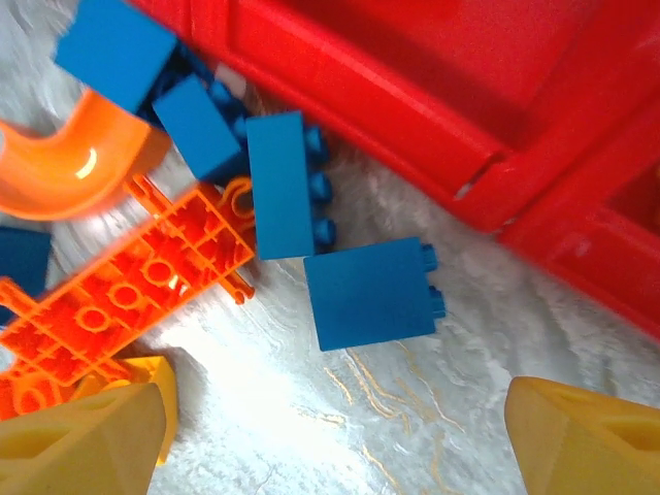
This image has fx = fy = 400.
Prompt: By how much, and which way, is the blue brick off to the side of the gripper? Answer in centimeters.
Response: Looks like 1.2 cm right.

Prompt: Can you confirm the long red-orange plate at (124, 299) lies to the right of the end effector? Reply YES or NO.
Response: NO.

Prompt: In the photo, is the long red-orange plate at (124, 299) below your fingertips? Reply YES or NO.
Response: NO.

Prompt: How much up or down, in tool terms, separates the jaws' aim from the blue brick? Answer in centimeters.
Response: It's 0.3 cm up.

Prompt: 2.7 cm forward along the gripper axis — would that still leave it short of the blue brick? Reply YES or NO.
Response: YES.

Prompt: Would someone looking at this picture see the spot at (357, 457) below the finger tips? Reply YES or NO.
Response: YES.

